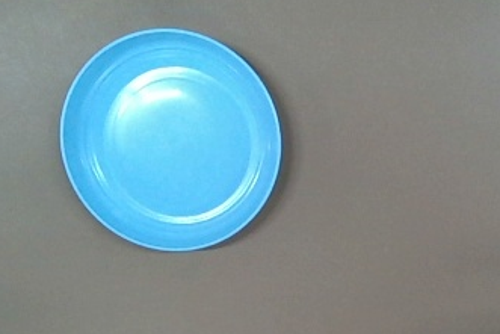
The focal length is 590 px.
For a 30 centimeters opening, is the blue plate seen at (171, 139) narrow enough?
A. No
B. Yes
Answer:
B
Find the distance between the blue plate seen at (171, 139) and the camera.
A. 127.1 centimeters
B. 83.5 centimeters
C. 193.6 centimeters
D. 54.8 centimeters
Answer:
D
